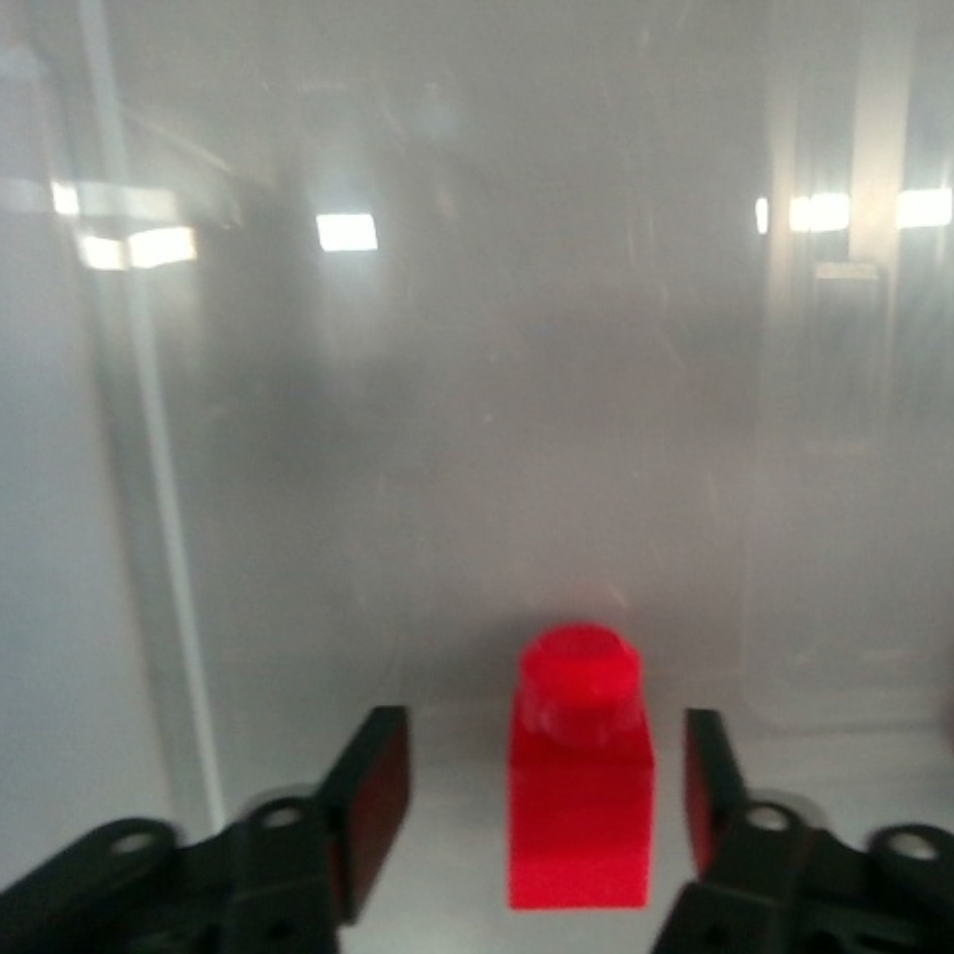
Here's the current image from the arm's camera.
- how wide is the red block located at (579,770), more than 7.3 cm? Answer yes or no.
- No.
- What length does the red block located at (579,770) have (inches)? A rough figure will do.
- 2 in.
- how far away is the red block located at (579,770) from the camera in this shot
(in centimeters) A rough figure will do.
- 16 cm.
